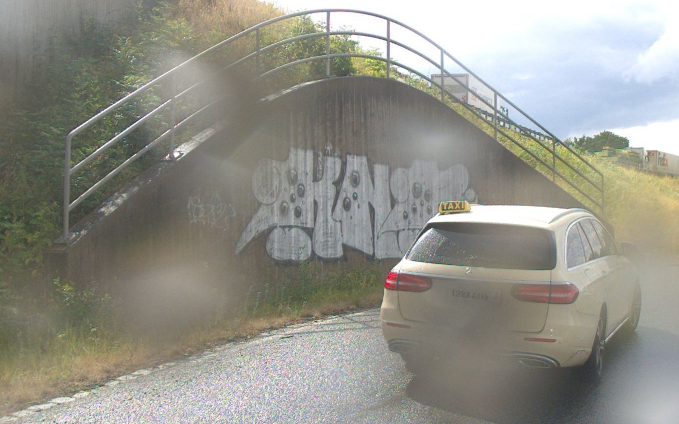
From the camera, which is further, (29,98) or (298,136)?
(29,98)

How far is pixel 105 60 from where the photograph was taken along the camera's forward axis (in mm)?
15985

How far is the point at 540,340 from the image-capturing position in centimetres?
608

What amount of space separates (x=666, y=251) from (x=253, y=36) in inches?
565

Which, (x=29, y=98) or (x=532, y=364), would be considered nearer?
(x=532, y=364)

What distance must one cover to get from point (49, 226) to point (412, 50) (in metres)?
8.90

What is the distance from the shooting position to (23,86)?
1497 centimetres

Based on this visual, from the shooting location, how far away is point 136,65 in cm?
1416

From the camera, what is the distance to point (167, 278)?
1084cm

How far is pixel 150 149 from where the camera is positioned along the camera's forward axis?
36.9ft

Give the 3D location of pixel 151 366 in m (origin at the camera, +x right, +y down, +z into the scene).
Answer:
(-1.72, 1.34, 7.52)

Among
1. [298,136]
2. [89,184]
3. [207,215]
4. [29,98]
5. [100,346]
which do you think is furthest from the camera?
[29,98]

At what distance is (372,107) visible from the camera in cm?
1546

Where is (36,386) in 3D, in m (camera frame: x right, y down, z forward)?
(-2.46, 1.36, 6.79)

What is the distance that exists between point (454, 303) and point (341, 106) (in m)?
8.73

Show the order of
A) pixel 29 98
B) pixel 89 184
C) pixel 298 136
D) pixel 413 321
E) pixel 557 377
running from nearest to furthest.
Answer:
pixel 557 377, pixel 413 321, pixel 89 184, pixel 298 136, pixel 29 98

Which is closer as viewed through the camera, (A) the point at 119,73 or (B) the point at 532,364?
(B) the point at 532,364

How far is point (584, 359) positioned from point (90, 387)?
158 inches

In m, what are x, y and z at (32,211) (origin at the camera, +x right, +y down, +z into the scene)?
(-3.93, 0.00, 10.70)

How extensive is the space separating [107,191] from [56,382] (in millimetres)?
4803

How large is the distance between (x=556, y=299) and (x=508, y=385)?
74cm

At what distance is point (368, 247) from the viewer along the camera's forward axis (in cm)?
1513

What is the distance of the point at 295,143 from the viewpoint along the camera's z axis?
13666mm
